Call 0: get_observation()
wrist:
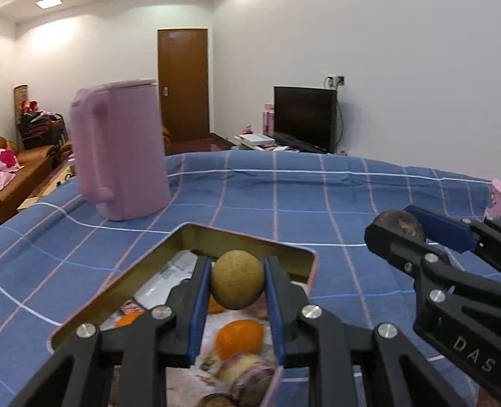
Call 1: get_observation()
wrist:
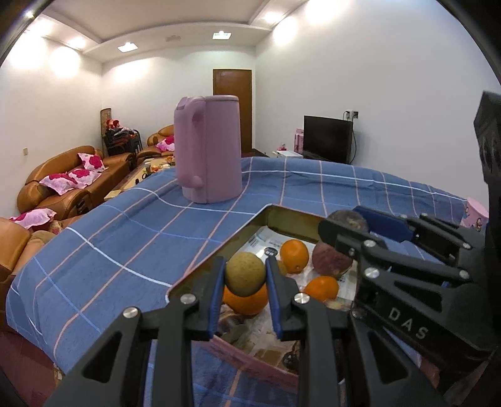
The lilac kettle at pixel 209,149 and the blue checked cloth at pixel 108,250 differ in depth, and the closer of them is the blue checked cloth.
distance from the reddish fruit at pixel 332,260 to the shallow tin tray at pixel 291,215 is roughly 9.5 cm
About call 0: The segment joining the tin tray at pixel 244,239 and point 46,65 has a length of 462.9 cm.
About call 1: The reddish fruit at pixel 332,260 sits 18.5 cm from the camera.
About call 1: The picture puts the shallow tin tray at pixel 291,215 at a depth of 26.4 cm.
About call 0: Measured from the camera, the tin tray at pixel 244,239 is 25.3 cm away.
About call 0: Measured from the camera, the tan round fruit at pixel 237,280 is 10.4 cm away.
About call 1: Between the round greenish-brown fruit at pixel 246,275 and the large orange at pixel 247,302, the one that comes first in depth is the round greenish-brown fruit.
